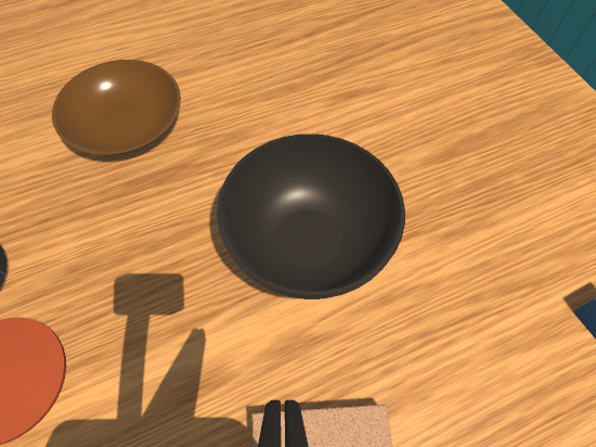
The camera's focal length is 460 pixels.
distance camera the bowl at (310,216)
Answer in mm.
402 millimeters
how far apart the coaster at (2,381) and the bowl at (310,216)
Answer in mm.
265 millimeters
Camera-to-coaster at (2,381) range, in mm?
331 millimeters
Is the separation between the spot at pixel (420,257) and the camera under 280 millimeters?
no
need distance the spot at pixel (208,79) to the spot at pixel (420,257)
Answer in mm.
284 millimeters
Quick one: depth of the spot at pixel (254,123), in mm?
459 millimeters
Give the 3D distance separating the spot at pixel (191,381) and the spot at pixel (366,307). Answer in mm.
145 millimeters
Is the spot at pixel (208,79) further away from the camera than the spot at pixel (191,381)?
yes
